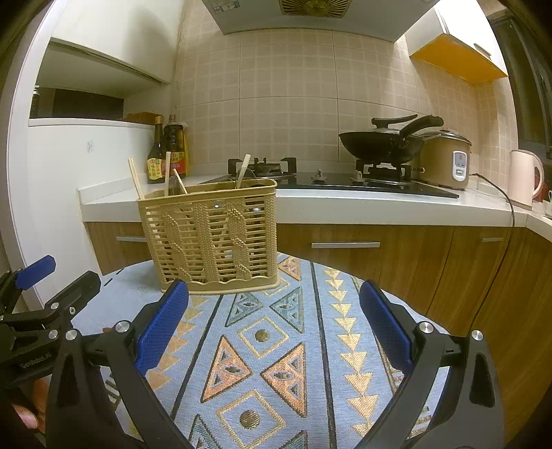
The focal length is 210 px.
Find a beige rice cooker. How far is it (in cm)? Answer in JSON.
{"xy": [445, 152], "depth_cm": 61.0}
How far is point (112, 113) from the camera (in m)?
0.763
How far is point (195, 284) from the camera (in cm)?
27.4
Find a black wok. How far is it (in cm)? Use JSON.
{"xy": [395, 147], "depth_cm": 51.3}
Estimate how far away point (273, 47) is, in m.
0.739
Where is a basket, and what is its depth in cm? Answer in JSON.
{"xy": [211, 237], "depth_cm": 25.2}
